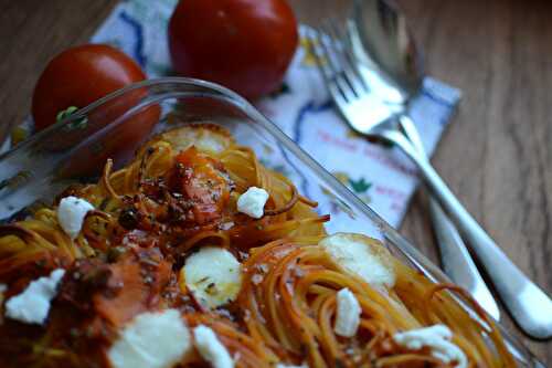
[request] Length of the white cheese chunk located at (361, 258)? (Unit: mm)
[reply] 33 mm
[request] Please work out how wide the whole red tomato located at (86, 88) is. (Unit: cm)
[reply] 6 cm
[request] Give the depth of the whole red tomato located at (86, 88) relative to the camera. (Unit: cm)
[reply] 52 cm
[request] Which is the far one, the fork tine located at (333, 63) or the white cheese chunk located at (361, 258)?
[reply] the fork tine
